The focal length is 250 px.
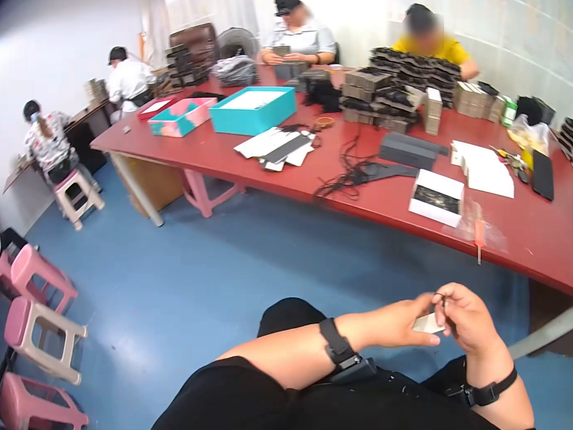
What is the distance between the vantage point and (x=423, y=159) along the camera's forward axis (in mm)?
510

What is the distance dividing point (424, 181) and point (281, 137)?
35.2 cm

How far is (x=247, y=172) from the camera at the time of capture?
0.56 meters

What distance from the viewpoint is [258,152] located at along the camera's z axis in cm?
57.6

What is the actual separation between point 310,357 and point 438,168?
473mm

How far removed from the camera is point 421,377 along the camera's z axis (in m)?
0.73

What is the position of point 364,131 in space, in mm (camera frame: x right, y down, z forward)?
(206, -230, 641)

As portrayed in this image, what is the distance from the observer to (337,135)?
0.64m

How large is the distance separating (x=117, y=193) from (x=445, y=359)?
98.77 inches

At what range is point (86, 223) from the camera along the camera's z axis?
1549mm

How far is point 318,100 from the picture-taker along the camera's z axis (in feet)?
2.69

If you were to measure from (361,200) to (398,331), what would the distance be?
9.44 inches

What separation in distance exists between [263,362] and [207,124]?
0.74 metres

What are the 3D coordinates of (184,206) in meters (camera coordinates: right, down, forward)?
(-0.718, -0.065, 1.685)

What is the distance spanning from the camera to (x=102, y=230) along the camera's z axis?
59.99 inches

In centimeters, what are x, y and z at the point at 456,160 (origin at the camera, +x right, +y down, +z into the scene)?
(40.6, -14.1, 50.5)

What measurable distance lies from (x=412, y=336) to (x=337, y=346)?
11.7cm

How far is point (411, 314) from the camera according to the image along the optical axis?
0.32m
